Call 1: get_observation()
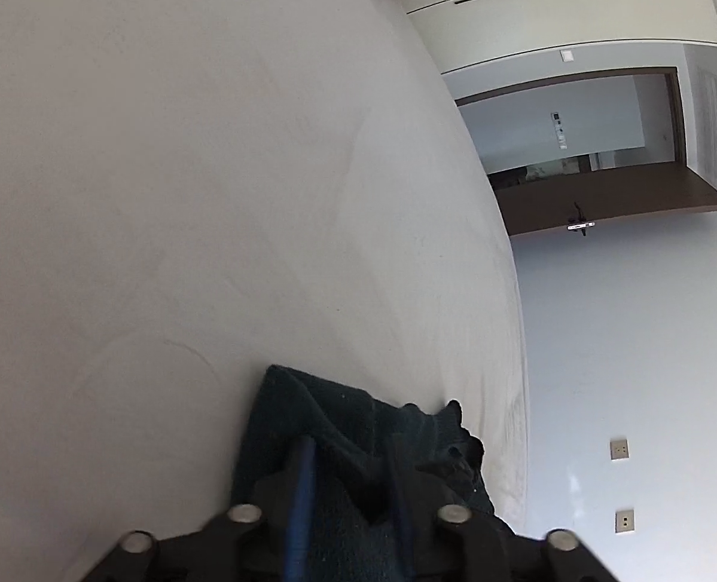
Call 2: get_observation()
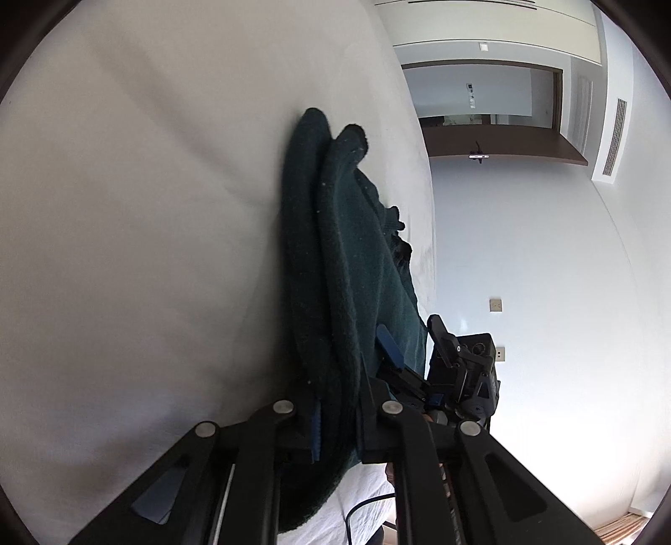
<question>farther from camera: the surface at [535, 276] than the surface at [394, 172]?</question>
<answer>yep</answer>
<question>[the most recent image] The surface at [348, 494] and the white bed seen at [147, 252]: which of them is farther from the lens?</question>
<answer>the surface at [348, 494]</answer>
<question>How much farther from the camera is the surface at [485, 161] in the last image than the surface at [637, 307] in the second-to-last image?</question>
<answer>0.34 m</answer>
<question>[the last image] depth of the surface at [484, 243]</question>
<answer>~1.60 m</answer>
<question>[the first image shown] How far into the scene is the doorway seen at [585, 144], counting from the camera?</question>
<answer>~2.92 m</answer>
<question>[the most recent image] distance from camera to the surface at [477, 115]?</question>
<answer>~2.65 m</answer>
